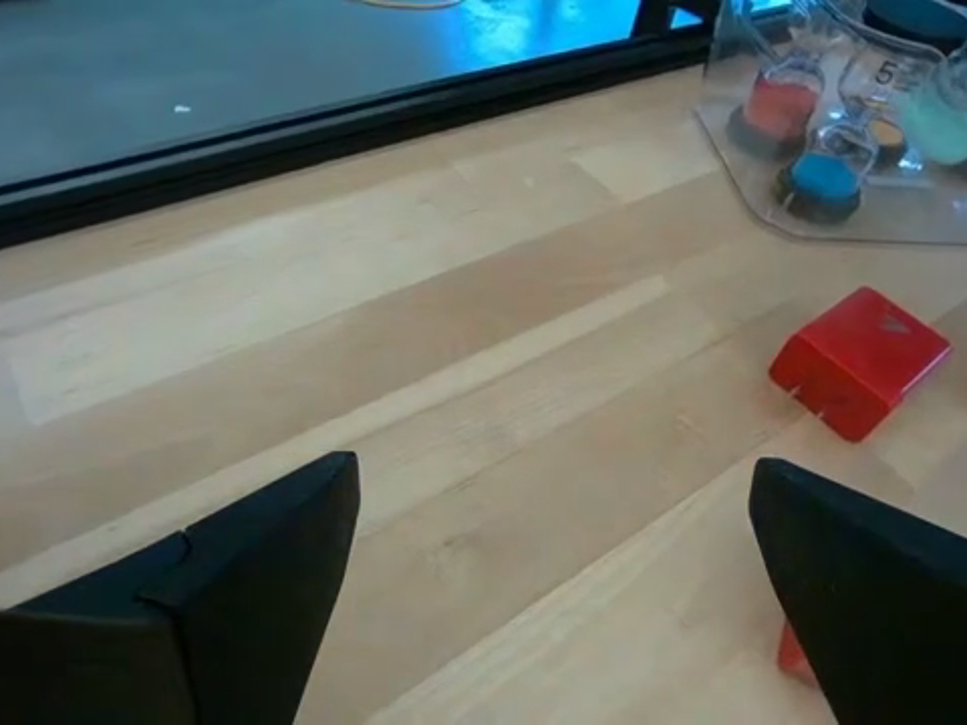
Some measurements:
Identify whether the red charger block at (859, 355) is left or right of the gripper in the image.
right
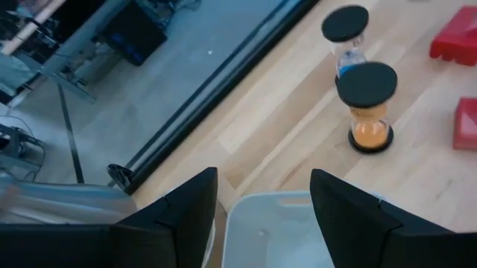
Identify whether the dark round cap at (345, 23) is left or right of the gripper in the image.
right
